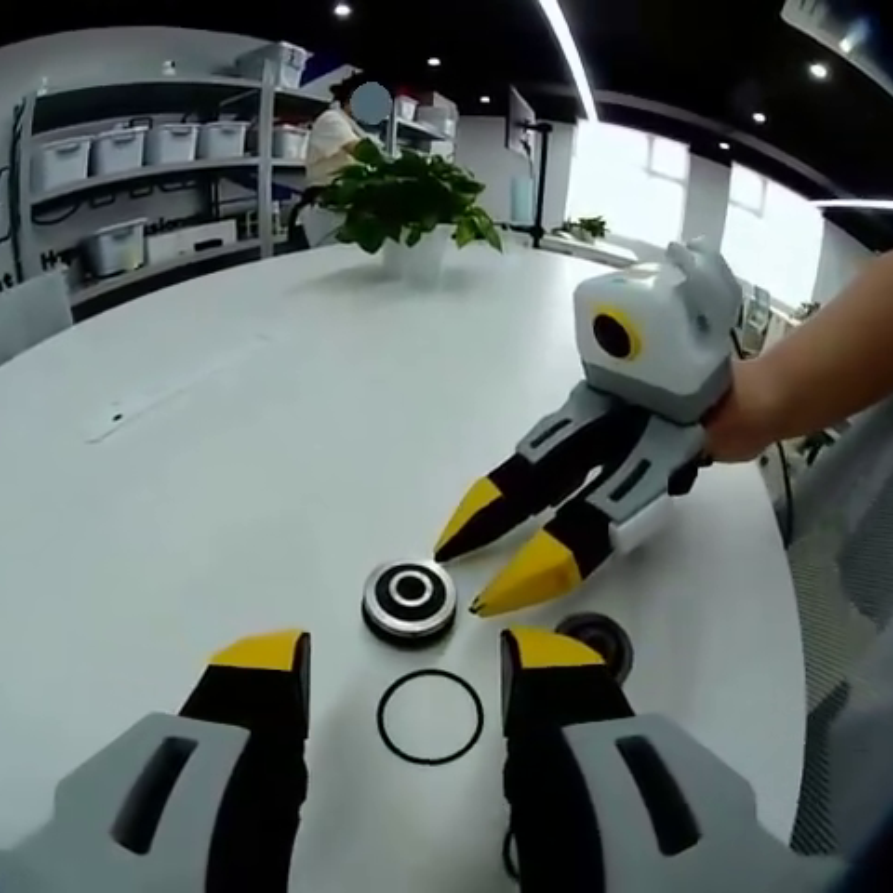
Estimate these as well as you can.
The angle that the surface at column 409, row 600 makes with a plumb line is 87 degrees.
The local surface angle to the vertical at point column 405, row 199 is 13 degrees.
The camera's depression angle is 35 degrees.
